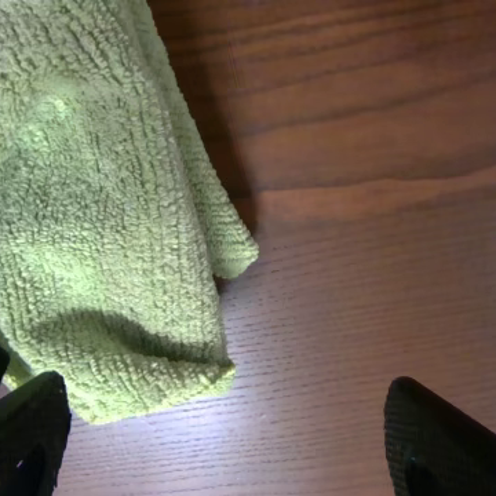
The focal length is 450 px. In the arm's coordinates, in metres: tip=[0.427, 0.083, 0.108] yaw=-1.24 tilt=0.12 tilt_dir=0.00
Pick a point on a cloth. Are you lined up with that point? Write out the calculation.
Cloth: at (36, 207)
Spot straight below the gripper: (216, 293)
Gap right in the image: about -0.057 m
Gap up in the image: about 0.030 m
Image right, in the arm's axes = (cos(yaw), sin(yaw)) = (cos(-1.24), sin(-1.24)) = (0.325, -0.946)
Image up, in the arm's axes = (-sin(yaw), cos(yaw)) = (0.946, 0.325)
Move = gap right * image right + gap up * image up = -0.057 * (0.325, -0.946) + 0.030 * (0.946, 0.325) = (0.010, 0.064) m
Goal = tip + move = (0.427, 0.083) + (0.010, 0.064) = (0.437, 0.147) m
Length of the move = sqrt(0.010^2 + 0.064^2) = 0.065 m
Lined up (within 0.02 m)? 0.065 >= 0.02, so no
